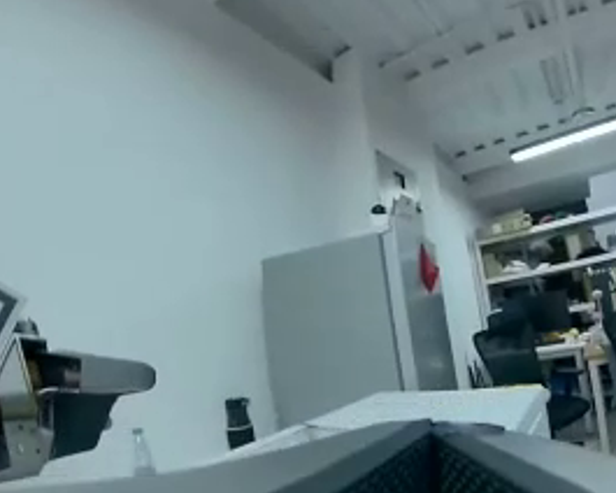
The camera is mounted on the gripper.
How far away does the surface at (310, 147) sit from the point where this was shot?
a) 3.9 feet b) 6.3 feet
b)
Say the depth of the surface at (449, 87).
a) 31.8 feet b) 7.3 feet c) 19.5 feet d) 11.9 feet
b)
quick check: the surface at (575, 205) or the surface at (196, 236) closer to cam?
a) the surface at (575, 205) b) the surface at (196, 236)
b)
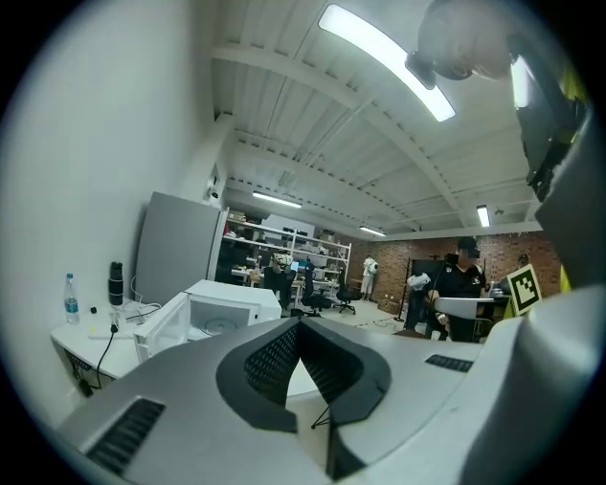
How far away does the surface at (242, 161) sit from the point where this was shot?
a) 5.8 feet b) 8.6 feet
b)
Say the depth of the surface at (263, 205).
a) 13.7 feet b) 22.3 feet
a)
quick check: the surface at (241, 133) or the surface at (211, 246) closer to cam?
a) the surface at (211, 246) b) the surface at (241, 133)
a)
